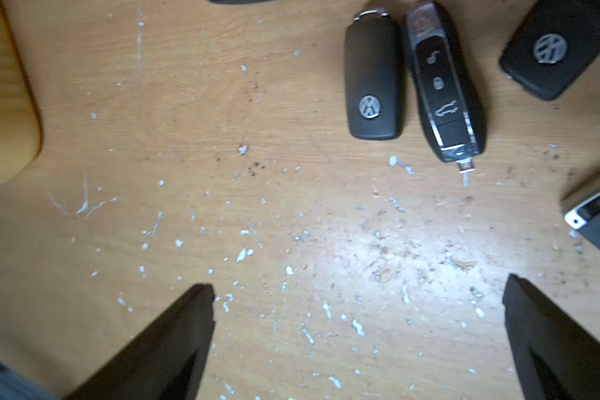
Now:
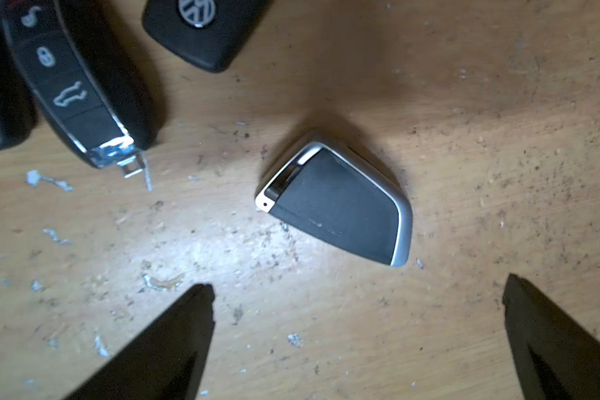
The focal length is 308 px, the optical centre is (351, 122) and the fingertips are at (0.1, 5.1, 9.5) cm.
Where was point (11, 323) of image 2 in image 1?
[358, 254]
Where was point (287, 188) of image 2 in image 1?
out of view
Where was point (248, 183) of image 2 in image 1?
[549, 198]
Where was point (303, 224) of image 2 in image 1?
out of view
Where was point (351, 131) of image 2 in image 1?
out of view
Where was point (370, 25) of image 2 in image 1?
out of view
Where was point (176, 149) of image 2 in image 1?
[492, 158]
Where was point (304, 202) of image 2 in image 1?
out of view
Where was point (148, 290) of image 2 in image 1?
[446, 264]
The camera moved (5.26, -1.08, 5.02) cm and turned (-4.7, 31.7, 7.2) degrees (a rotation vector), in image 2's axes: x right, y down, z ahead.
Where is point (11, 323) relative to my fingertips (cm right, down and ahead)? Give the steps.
Match in image 1: (358, 254)
Lens distortion: small
Corrected for the turn = (358, 254) rotated by (4.7, -31.7, -7.2) degrees = (192, 250)
Parallax in x = 192 − 11 = 181 px
Pixels from centre = 192 − 351 = -159 px
Depth = (focal length × move right − pixels from centre × move ahead) / parallax = (308 × 5.26 − (-159) × 5.02) / 181 = (1620.08 − (-798.18)) / 181 = 2418.26 / 181 = 13.4 cm
Right of the camera ≈ -14.9 cm
Down from the camera ≈ 8.1 cm
From the fingertips = (right, down, depth) − fingertips = (-14.9, 8.1, 13.4) − (0.1, 5.1, 9.5) = (-15.0, 3.0, 3.9) cm
Between the fingers? no
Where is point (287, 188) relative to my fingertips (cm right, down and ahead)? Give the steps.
Match in image 1: out of view, so can't triangulate
Estimated depth ≈ 12.9 cm
Right of the camera ≈ -2.7 cm
Down from the camera ≈ 2.6 cm
From the fingertips = (right, down, depth) − fingertips = (-2.7, 2.6, 12.9) − (0.1, 5.1, 9.5) = (-2.8, -2.5, 3.4) cm
Between the fingers? no
